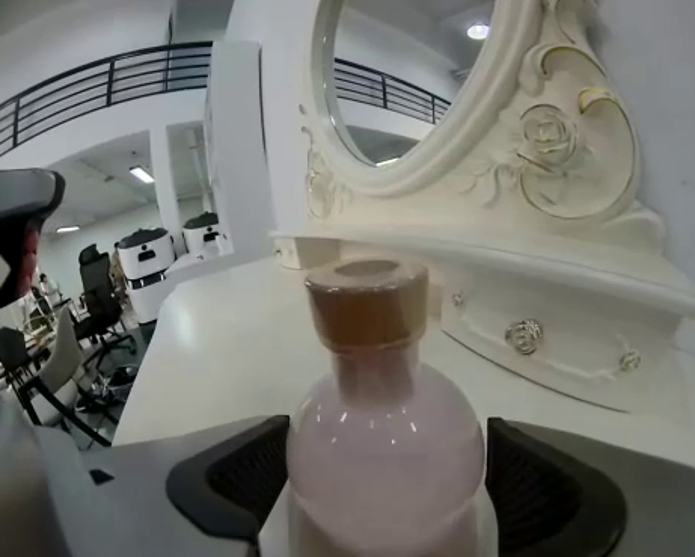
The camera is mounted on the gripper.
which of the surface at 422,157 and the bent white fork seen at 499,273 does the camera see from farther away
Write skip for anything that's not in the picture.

skip

